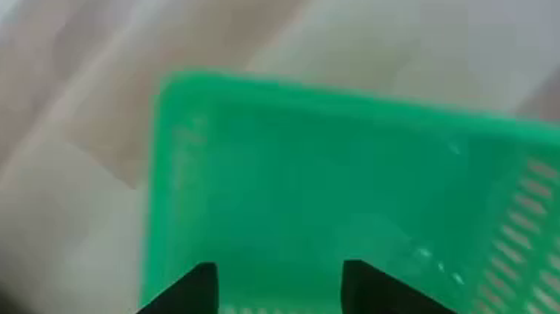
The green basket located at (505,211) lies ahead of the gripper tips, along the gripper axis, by 3.2in.
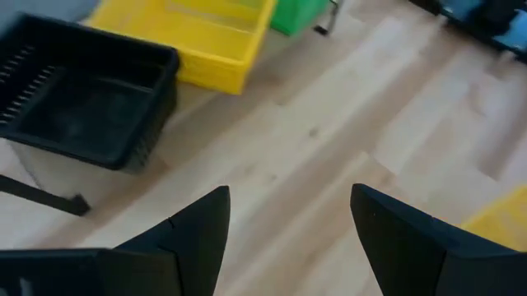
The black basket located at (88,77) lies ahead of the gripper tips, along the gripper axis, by 7.6in.
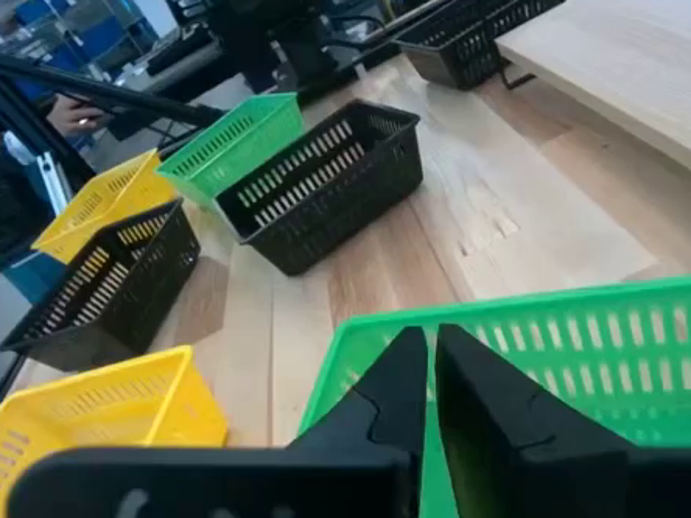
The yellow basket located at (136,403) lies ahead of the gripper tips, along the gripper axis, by 5.9in.
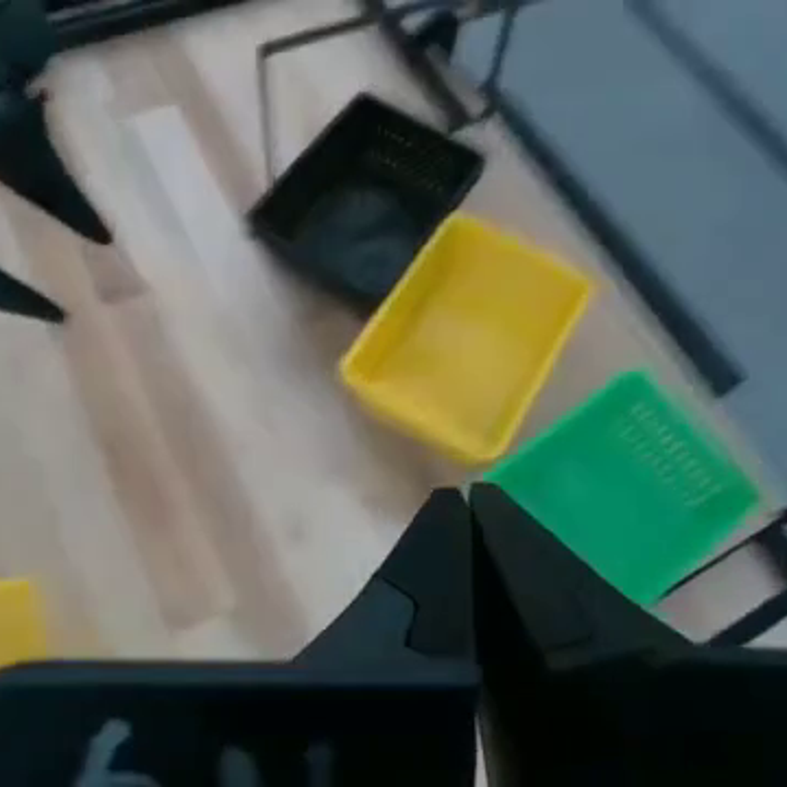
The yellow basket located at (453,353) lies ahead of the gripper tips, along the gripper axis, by 16.1in.
